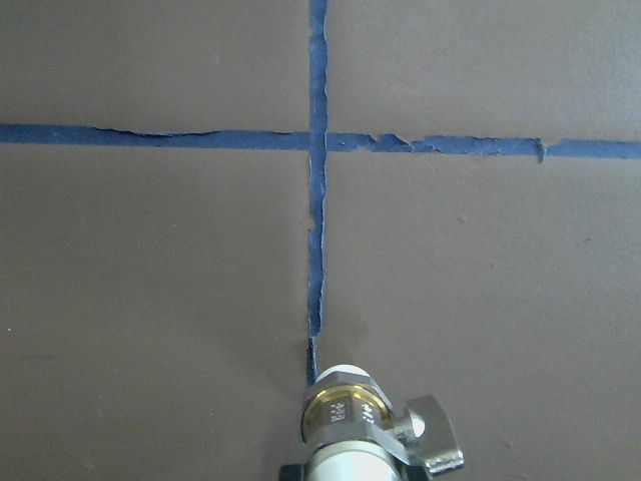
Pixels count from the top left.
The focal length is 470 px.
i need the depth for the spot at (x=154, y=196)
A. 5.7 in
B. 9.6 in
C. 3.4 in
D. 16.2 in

B.

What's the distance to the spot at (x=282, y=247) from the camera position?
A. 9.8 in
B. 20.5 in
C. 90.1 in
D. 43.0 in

A.

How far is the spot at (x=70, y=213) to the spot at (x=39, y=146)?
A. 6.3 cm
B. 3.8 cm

B.

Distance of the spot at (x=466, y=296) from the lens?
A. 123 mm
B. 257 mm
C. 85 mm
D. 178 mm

B.

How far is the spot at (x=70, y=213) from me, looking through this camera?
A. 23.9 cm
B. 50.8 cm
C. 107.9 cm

A.

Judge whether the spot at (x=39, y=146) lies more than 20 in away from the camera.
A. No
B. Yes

A.

